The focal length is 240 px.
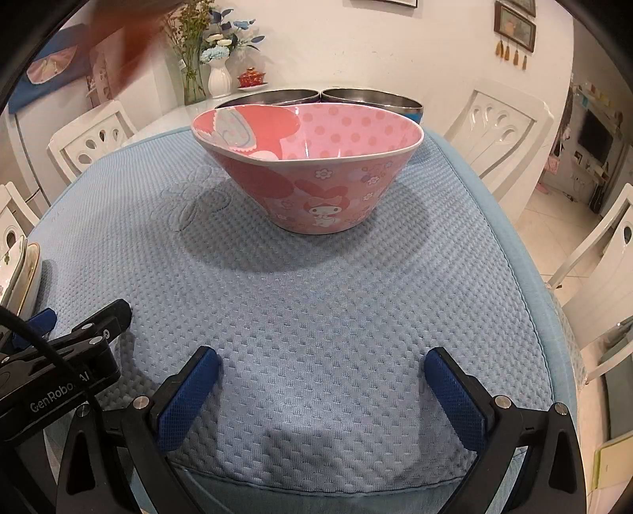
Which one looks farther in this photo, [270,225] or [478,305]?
[270,225]

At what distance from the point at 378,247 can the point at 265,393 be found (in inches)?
4.22

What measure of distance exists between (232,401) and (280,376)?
0.025 meters

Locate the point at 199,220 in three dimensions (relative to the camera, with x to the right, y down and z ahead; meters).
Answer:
(-0.093, -0.048, 0.171)

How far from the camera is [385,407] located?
93 mm

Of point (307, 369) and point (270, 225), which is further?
point (270, 225)

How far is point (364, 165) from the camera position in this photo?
0.304ft

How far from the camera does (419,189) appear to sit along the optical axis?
19.4 cm

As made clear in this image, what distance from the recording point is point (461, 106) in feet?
1.786

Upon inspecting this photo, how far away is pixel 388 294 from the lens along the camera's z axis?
128 mm

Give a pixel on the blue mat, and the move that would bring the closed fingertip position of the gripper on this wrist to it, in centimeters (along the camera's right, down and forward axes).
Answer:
(316, 300), offset (-0.2, -2.6, -0.2)

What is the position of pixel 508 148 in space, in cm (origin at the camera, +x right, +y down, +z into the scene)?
(45.4, -31.8, 38.5)

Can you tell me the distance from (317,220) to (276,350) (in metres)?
0.074

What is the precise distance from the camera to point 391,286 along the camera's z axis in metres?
0.131

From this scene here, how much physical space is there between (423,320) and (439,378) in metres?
0.038

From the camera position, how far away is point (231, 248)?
0.151 meters

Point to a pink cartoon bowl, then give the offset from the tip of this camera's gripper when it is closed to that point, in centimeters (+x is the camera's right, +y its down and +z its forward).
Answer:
[312, 174], offset (-0.4, -8.0, -3.7)

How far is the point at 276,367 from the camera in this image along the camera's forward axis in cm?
10.5
